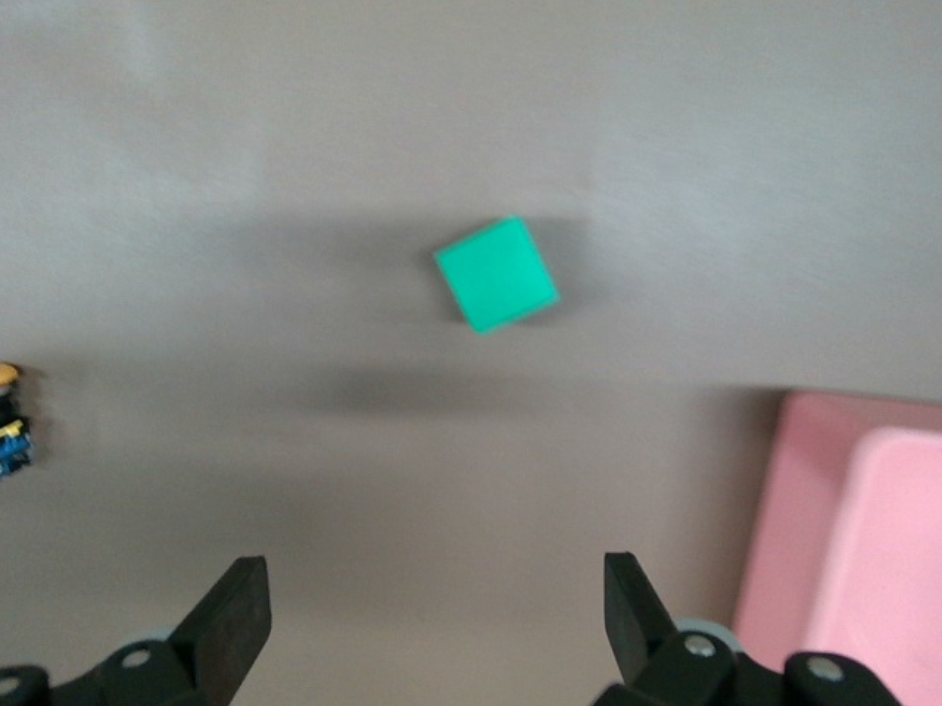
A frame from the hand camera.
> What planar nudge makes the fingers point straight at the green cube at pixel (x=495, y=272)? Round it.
Shift it 2 centimetres right and 9 centimetres up.
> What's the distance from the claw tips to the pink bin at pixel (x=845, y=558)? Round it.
The fingertips are 21 centimetres from the pink bin at pixel (x=845, y=558).
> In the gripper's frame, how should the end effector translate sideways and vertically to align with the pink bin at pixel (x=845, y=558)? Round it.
To center the pink bin at pixel (x=845, y=558) on the tool axis, the gripper moves 18 centimetres right and 5 centimetres down.
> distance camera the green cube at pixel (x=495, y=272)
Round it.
Approximately 30 centimetres.
